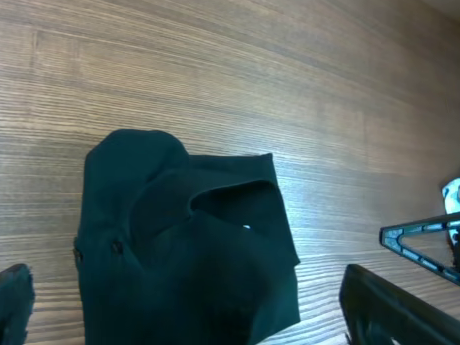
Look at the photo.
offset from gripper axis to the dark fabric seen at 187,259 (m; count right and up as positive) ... -0.002, -0.145
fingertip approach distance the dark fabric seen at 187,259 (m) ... 0.169
